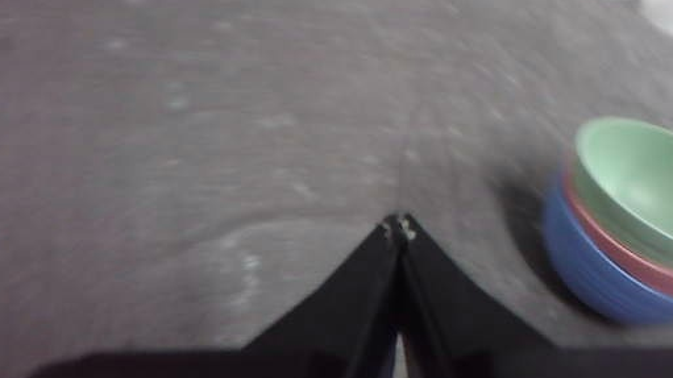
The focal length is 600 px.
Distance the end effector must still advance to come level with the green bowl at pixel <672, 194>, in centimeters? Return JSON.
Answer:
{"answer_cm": 33.5}
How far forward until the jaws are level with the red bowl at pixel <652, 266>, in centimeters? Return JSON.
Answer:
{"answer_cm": 21.5}
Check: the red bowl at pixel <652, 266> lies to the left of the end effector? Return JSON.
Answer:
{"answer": false}
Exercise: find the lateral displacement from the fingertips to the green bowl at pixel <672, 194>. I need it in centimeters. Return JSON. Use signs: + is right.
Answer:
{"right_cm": 23.0}
